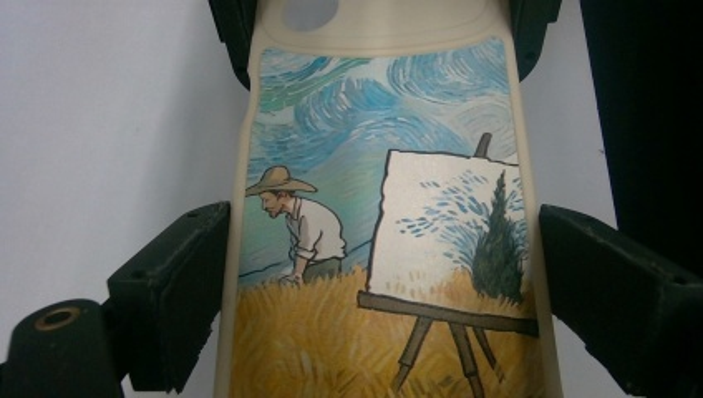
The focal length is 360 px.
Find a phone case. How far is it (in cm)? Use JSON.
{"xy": [387, 304], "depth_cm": 7.6}
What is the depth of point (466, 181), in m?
0.084
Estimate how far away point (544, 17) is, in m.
0.093
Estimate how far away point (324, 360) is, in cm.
7.3
